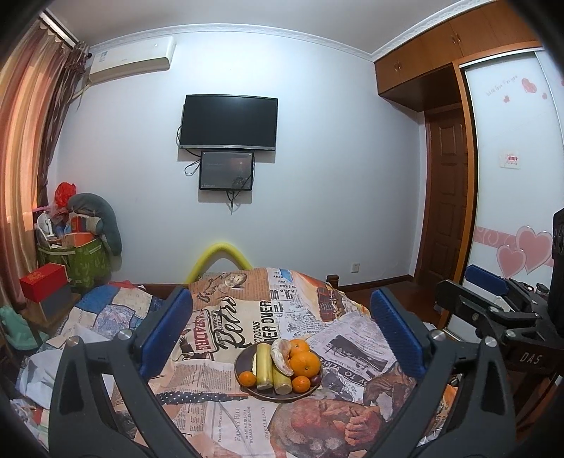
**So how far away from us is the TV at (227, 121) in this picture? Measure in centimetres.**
143 centimetres.

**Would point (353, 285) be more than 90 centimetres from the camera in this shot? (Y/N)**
Y.

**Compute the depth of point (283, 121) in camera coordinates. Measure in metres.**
1.61 metres.

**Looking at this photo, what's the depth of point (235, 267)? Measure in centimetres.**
171 centimetres.

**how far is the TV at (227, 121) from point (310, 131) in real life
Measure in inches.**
27 inches.

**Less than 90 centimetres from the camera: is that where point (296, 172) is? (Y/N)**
N.

